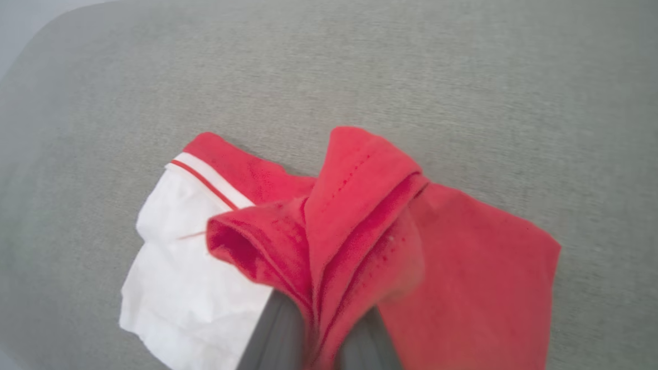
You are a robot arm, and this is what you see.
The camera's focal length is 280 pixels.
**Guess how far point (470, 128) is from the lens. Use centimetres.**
19.5 centimetres.

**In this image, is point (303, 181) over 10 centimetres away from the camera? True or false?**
True.

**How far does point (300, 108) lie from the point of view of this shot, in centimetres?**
22.8 centimetres.

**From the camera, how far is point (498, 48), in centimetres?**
21.7 centimetres.

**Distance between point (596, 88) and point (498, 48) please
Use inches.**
2.8 inches.

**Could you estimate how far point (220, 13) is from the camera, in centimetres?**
31.5 centimetres.

